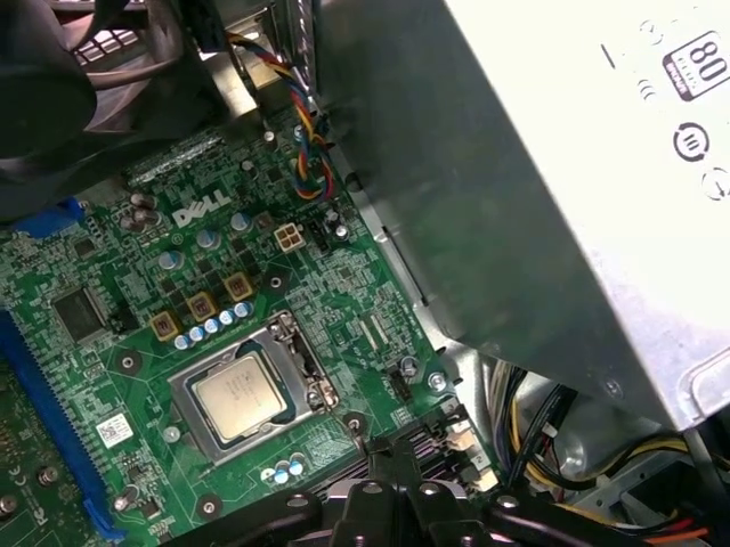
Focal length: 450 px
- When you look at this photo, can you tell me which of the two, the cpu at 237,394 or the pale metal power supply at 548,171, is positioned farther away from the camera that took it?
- The cpu.
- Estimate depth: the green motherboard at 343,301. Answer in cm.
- 21.1 cm.
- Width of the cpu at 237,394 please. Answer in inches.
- 1.2 in.
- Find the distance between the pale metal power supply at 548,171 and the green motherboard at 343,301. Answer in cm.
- 14.7 cm.
